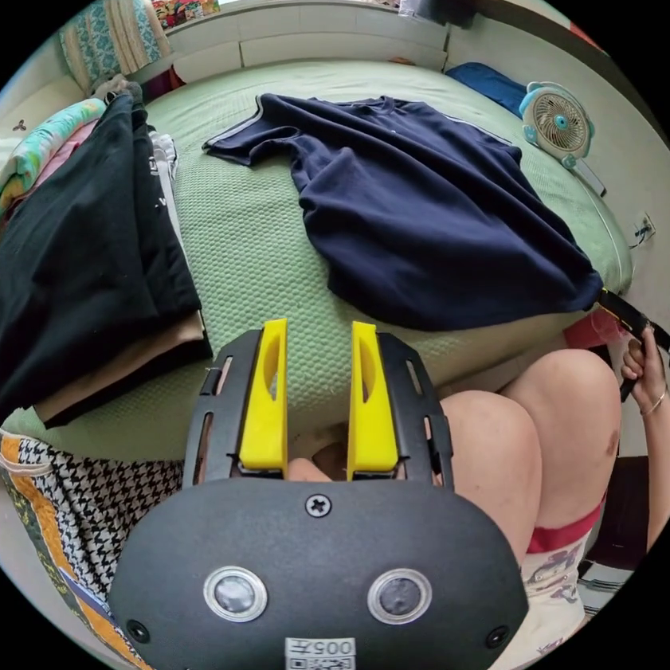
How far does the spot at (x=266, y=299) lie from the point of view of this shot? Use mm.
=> 255 mm
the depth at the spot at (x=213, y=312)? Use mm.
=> 245 mm
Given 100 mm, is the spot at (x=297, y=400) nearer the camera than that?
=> Nope
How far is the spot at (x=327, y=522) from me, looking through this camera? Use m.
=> 0.043 m
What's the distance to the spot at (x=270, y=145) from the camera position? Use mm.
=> 292 mm
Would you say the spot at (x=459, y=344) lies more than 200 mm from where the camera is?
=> Yep
